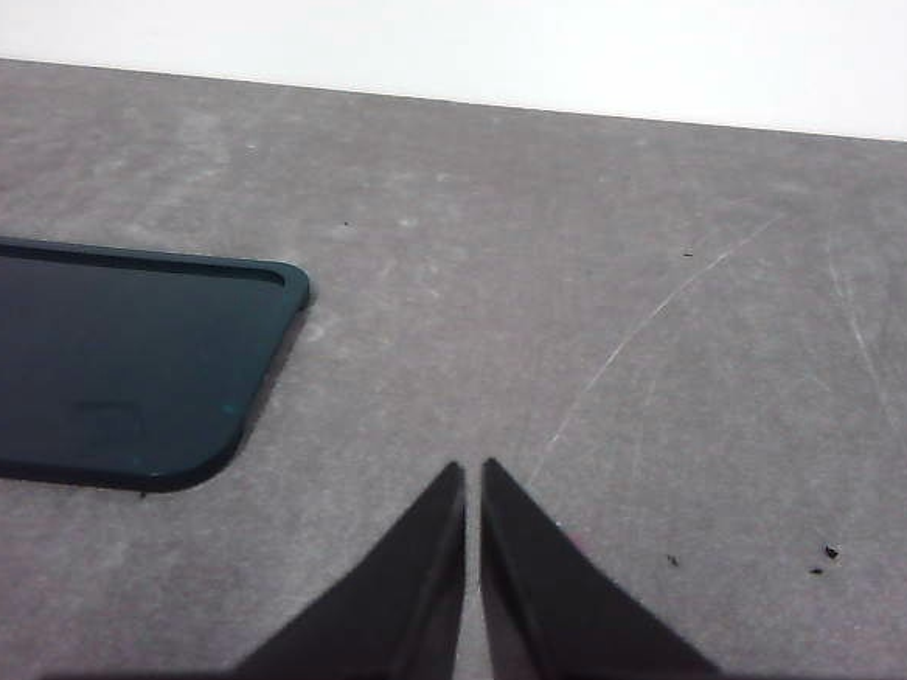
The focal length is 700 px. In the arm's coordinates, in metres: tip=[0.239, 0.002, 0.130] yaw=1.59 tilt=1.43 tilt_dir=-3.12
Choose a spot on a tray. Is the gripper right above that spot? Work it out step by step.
Tray: at (117, 373)
Where the gripper would land: below the image
Gap right in the image: about -0.153 m
Gap up in the image: about 0.164 m
Image right, in the arm's axes = (cos(yaw), sin(yaw)) = (cos(1.59), sin(1.59)) = (-0.019, 1.000)
Image up, in the arm's axes = (-sin(yaw), cos(yaw)) = (-1.000, -0.019)
Move = gap right * image right + gap up * image up = -0.153 * (-0.019, 1.000) + 0.164 * (-1.000, -0.019) = (-0.161, -0.156) m
New position = tip + move = (0.239, 0.002) + (-0.161, -0.156) = (0.078, -0.154) m
Distance to move = sqrt((-0.161)^2 + (-0.156)^2) = 0.224 m
Lined up (within 0.02 m)? 0.224 >= 0.02, so no
